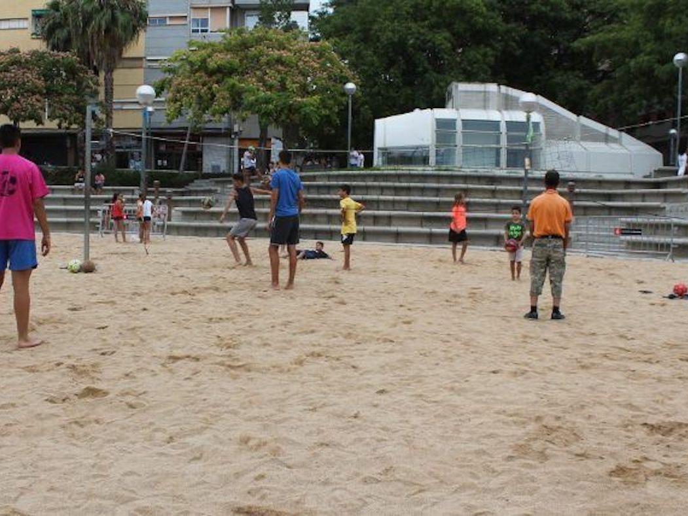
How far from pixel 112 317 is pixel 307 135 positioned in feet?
94.0

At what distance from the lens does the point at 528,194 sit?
21241 millimetres

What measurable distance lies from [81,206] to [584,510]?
22377 millimetres

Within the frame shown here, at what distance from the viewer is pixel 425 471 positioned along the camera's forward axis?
12.2ft

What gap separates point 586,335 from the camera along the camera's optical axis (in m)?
7.47

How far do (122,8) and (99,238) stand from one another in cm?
1974

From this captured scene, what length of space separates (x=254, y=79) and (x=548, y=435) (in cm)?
2715

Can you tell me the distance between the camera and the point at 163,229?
19.6 metres

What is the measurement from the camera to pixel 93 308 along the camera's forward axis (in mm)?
8164

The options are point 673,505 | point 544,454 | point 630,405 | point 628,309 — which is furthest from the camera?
point 628,309

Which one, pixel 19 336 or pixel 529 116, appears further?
pixel 529 116

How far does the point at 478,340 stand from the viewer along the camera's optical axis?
6.97 metres

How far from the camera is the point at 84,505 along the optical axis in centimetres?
322

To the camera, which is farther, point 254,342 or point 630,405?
point 254,342

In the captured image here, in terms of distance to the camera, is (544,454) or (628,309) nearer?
(544,454)

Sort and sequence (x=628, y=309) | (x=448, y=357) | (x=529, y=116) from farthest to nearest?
1. (x=529, y=116)
2. (x=628, y=309)
3. (x=448, y=357)

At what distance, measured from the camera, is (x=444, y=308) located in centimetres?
892

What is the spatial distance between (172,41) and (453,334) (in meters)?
39.9

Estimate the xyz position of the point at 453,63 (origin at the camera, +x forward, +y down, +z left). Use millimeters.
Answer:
(34806, -8610, -4827)

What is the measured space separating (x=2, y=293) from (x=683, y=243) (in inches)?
530

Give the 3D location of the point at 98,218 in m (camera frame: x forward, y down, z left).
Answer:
(21.63, -1.10, 6.83)

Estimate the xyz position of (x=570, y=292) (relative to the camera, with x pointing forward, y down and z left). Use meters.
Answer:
(10.92, 0.47, -3.13)

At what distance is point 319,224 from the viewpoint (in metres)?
20.5
